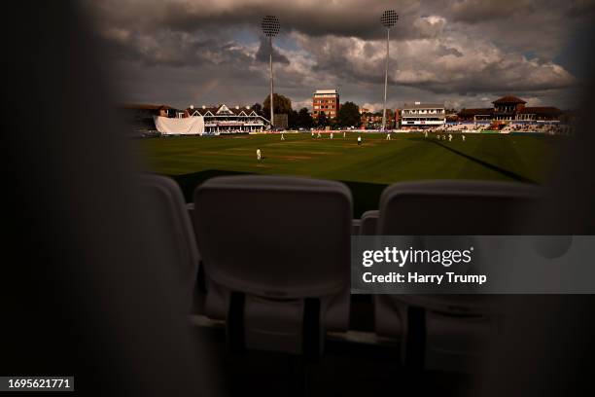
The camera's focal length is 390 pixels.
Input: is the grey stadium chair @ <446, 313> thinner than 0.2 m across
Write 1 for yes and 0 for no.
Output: 0
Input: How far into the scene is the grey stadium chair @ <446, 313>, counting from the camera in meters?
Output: 1.194
